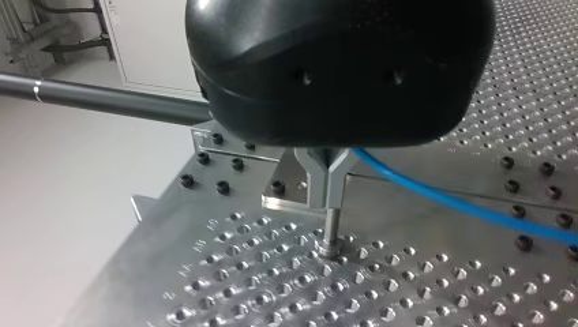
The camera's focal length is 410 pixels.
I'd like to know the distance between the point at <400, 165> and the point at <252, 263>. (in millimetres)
About 152 millimetres.
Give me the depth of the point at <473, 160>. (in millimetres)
About 344 millimetres.
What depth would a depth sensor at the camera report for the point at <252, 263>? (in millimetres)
About 259 millimetres.
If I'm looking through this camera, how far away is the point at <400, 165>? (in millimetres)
About 339 millimetres.
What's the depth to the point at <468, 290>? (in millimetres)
About 244 millimetres.
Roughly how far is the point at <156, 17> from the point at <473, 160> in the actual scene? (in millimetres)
About 1526 millimetres.
